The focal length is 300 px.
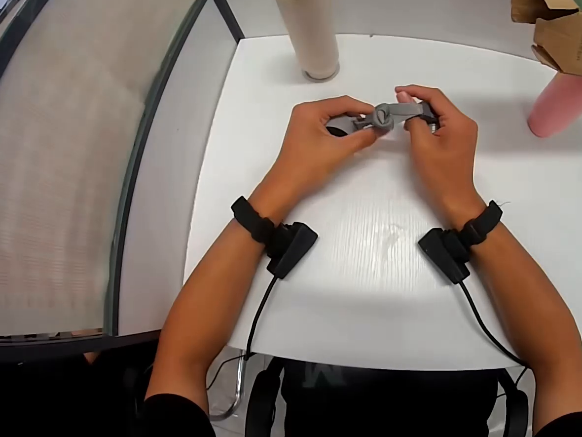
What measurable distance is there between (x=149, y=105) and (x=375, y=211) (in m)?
0.300

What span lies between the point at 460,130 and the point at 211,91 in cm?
37.2

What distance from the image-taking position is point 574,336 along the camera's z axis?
209 mm

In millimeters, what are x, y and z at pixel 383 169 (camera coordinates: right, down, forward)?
(118, -63, 373)

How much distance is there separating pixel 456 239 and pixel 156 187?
1.304 ft

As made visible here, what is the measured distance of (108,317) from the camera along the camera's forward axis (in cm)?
26.7

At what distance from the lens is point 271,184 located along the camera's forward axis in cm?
33.5

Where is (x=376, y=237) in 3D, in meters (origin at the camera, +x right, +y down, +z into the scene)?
(0.103, 0.023, 0.355)

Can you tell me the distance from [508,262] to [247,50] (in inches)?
19.05

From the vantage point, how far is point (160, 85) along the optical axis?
1.021 feet

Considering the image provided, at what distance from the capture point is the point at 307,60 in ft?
1.180

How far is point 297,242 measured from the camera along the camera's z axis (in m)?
0.344

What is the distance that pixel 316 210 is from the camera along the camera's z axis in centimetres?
37.5

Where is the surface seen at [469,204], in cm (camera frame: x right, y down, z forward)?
(18.7, -1.4, 28.1)

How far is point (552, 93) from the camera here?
236 millimetres

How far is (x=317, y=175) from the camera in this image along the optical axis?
325mm
